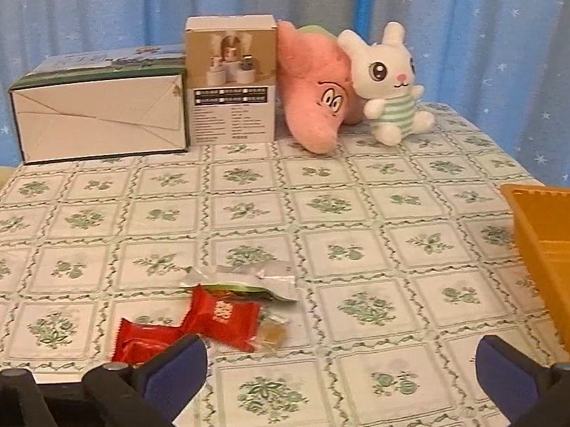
Is the pink plush at (x=314, y=67) too wide for the jaws at an opening of 7.8 cm? Yes
Which direction must the white rabbit plush at (x=383, y=76) be moved, horizontally, to be centred in the photograph? Left
